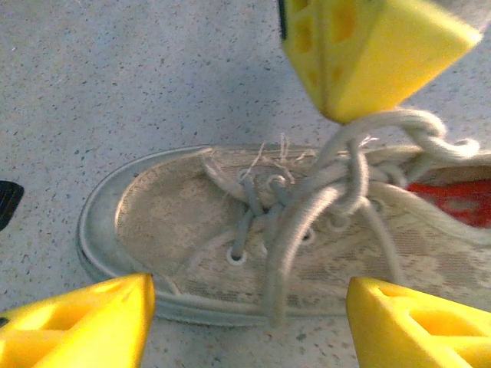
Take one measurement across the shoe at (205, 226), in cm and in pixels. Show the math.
Actual size ≈ 15.2 cm
Edges: (78, 236), (441, 210)
Size in pixels = √((441 − 78)² + (236 − 210)²) = 364 px
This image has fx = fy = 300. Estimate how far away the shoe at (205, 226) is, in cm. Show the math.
Depth = focal length × actual size ÷ size in pixels = 300 × 15.2 ÷ 364 = 12.5 cm
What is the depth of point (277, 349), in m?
0.152
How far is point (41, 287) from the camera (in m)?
0.186
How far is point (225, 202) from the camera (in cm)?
15.2
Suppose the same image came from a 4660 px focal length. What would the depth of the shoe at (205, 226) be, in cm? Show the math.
Depth = focal length × actual size ÷ size in pixels = 4660 × 15.2 ÷ 364 = 194.6 cm
